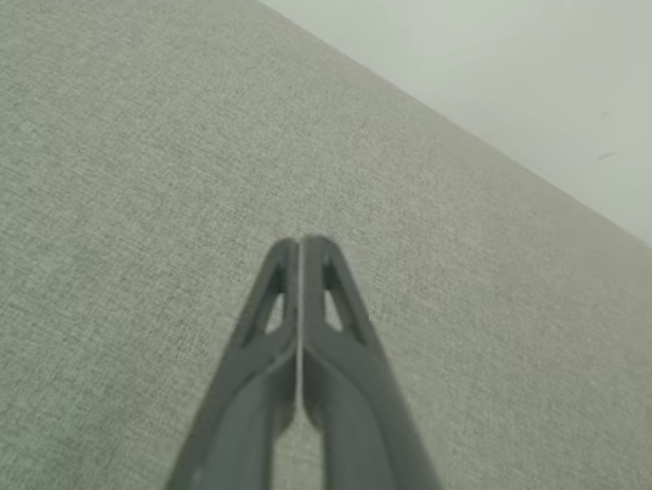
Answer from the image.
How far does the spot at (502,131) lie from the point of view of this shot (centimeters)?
About 66.5 centimeters.
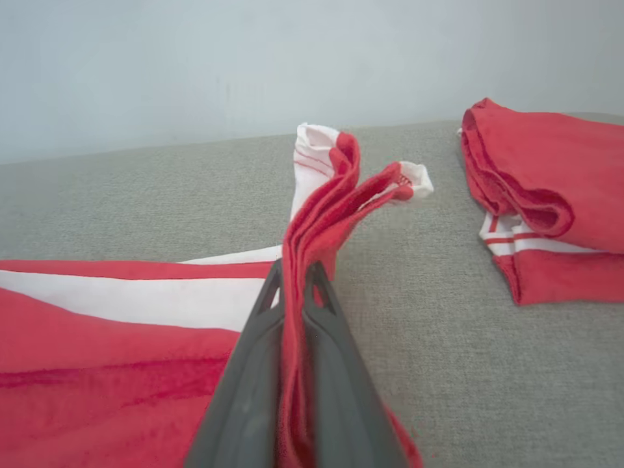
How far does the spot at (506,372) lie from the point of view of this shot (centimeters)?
About 15.3 centimeters.
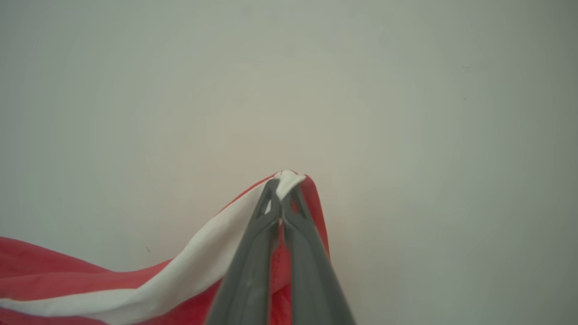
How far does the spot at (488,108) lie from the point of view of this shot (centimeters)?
About 25.6 centimeters.
